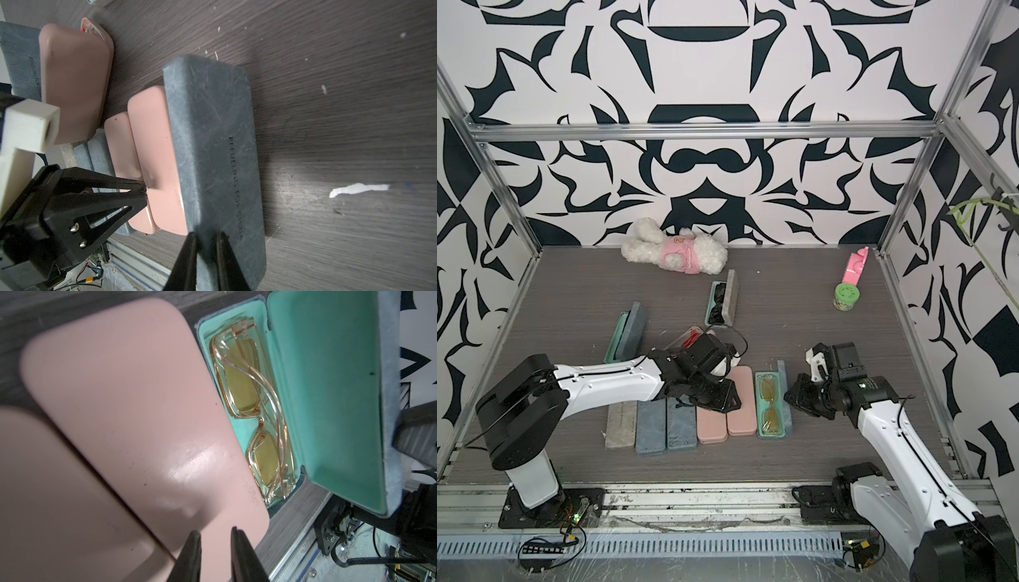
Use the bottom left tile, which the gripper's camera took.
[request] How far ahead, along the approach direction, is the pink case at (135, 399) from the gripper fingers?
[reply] Close to 1.0 centimetres.
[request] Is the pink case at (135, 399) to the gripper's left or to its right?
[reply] Hmm, left.
